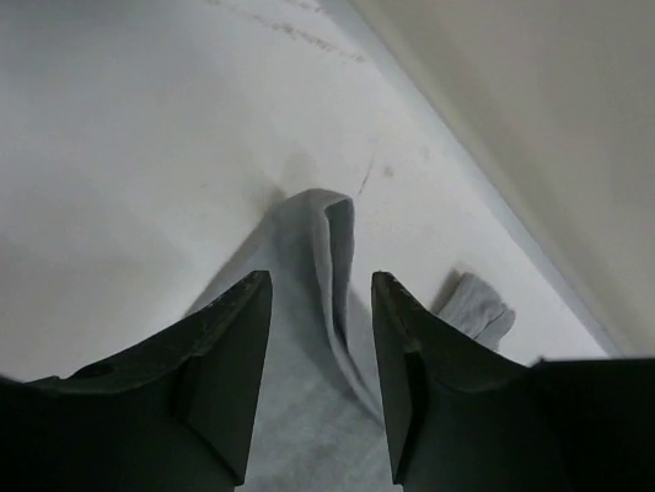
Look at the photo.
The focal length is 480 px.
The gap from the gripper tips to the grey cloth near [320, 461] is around 0.15 m.
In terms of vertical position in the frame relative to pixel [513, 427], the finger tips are further up.
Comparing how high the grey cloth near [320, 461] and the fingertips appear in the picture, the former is lower.
